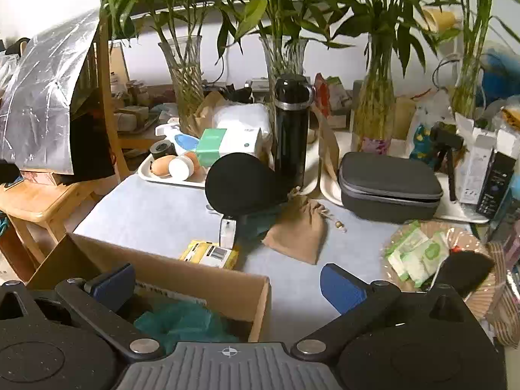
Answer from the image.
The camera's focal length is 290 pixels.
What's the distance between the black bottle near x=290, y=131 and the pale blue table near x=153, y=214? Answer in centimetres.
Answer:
32.0
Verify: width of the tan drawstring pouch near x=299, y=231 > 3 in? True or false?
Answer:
true
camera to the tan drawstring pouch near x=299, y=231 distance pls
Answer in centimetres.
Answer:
48.4
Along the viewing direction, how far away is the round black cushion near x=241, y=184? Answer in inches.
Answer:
18.3
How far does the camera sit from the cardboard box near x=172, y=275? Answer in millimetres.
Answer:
286
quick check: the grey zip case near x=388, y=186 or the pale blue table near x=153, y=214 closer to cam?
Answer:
grey zip case
